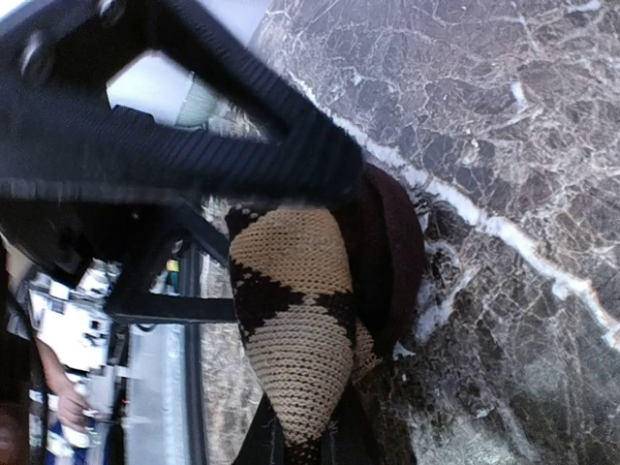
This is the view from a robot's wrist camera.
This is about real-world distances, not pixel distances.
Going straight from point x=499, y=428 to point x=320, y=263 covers 7 cm.
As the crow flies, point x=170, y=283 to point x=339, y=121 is 33 cm.
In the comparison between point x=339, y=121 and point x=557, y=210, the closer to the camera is point x=557, y=210.
